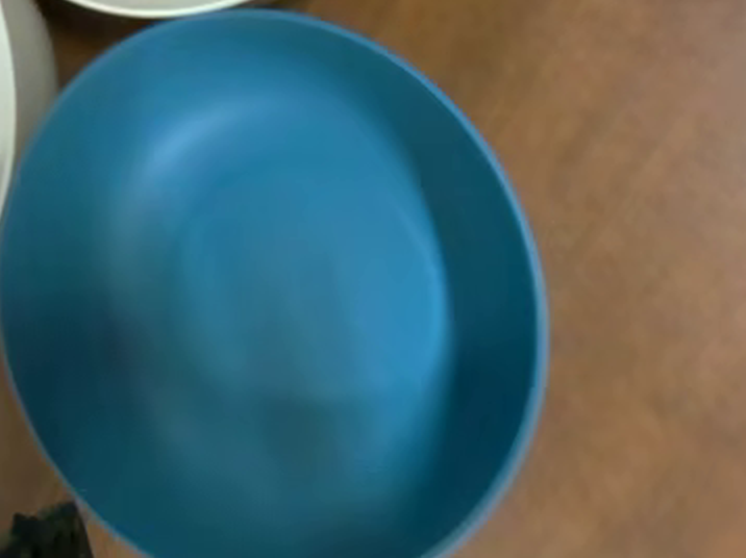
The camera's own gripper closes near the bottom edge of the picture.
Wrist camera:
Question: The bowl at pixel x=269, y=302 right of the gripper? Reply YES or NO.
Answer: NO

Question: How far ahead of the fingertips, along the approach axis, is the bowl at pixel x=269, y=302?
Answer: 17.6 cm

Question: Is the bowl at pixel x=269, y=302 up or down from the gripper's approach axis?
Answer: down

